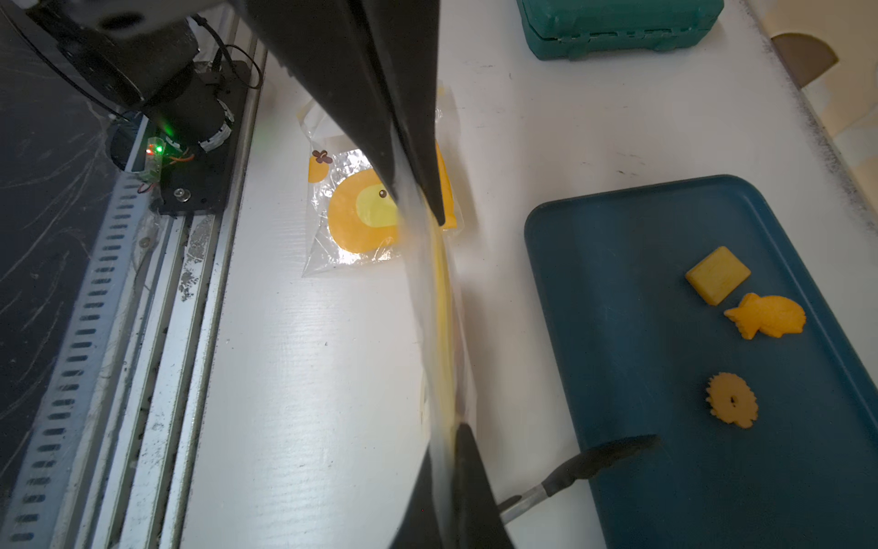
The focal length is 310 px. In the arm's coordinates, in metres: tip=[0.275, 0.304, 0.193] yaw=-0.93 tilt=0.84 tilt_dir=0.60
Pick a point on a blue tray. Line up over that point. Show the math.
Blue tray: pixel (778, 483)
Where the gripper would land: (436, 414)
Offset right in the image: about 0.280 m
Offset up in the image: about -0.045 m
Image right, in the arm's axes = (cos(yaw), sin(yaw)) = (cos(-0.93), sin(-0.93)) = (0.598, -0.802)
Image up, in the arm's axes = (-sin(yaw), cos(yaw)) = (0.802, 0.598)
Move = offset right * image right + offset up * image up = 0.280 * (0.598, -0.802) + (-0.045) * (0.802, 0.598) = (0.131, -0.251) m
Goal = tip + move = (0.275, 0.304) + (0.131, -0.251) = (0.406, 0.053) m
Length of the move = sqrt(0.131^2 + (-0.251)^2) = 0.283 m
Lined up before moving (within 0.02 m)? 0.283 >= 0.02, so no
